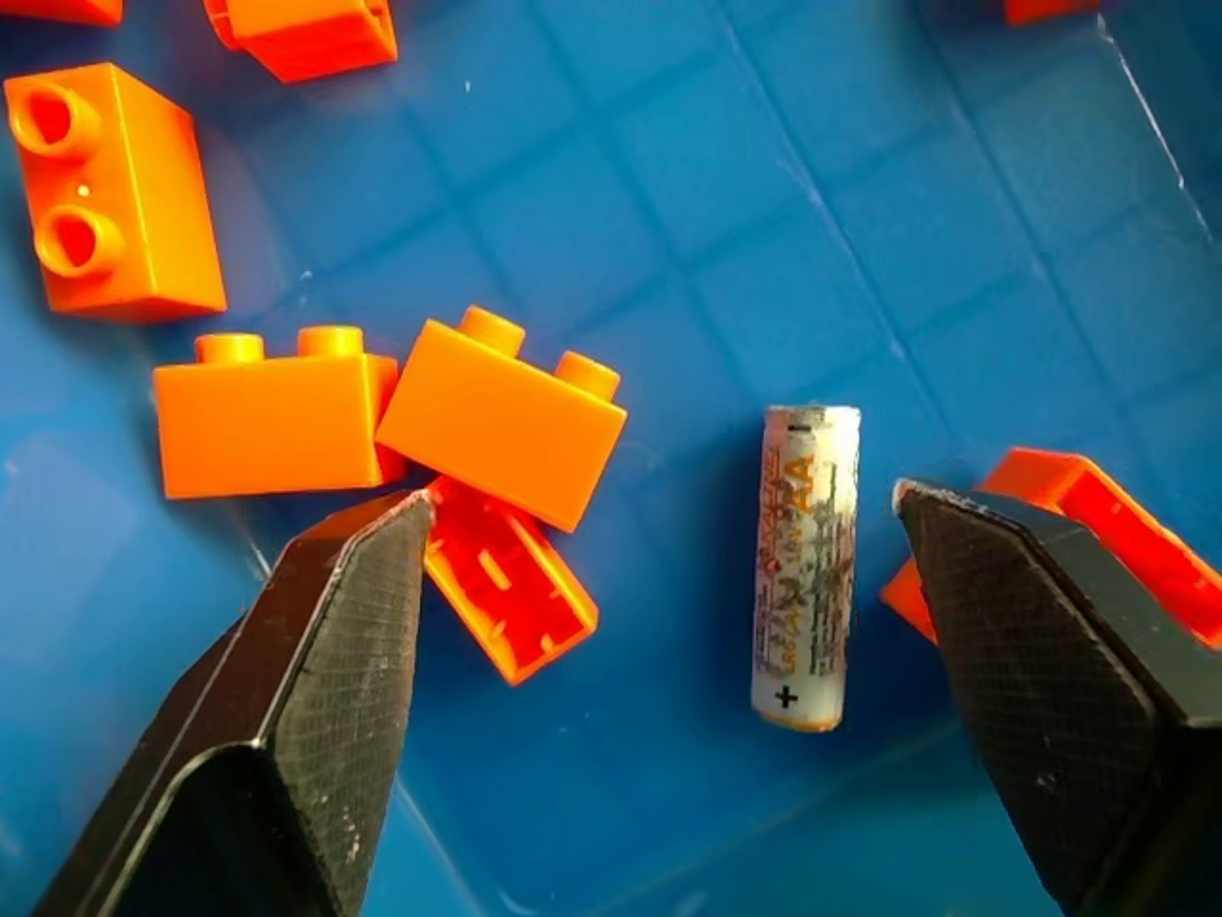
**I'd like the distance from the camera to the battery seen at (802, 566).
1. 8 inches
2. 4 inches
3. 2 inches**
2

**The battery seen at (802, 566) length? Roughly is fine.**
2 inches.

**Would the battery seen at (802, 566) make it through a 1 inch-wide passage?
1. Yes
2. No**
1

